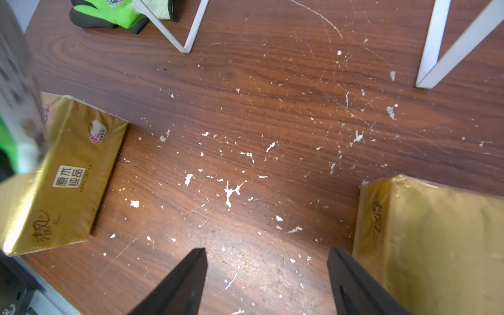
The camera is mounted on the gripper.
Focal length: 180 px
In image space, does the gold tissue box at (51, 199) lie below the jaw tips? No.
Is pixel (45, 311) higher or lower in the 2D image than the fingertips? In the 2D image, pixel (45, 311) appears lower than the fingertips.
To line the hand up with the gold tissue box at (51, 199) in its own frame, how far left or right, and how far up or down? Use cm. Shift 23.8 cm left and 3.8 cm down.
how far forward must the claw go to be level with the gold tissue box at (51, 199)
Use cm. Roughly 9.2 cm.
